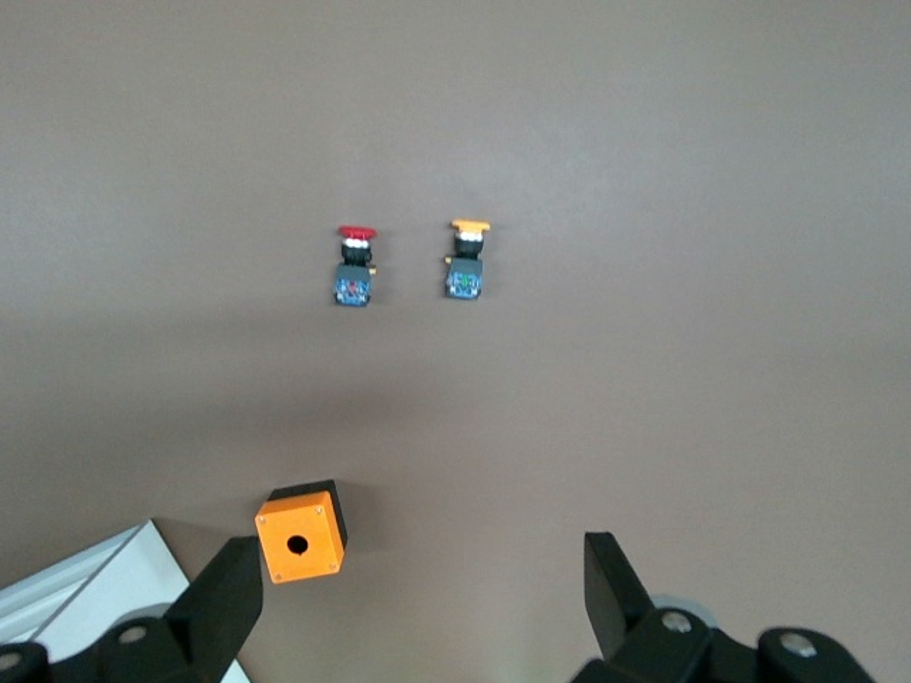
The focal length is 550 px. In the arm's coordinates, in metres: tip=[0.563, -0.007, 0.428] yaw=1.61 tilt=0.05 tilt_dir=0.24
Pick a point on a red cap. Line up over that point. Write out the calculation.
Red cap: pixel (352, 231)
Spot straight below the gripper: (440, 331)
Error right in the picture ≈ -0.085 m
Error up in the picture ≈ 0.106 m
Picture right, in the arm's axes = (cos(yaw), sin(yaw)) = (cos(1.61), sin(1.61)) = (-0.039, 0.999)
Picture up, in the arm's axes = (-sin(yaw), cos(yaw)) = (-0.999, -0.039)
Move = error right × picture right + error up × picture up = -0.085 × (-0.039, 0.999) + 0.106 × (-0.999, -0.039) = (-0.103, -0.089) m
Target = tip + move = (0.563, -0.007) + (-0.103, -0.089) = (0.460, -0.096) m
Length of the move = √((-0.103)² + (-0.089)²) = 0.136 m
Lined up to begin with (within 0.02 m)? 0.136 ≥ 0.02, so no
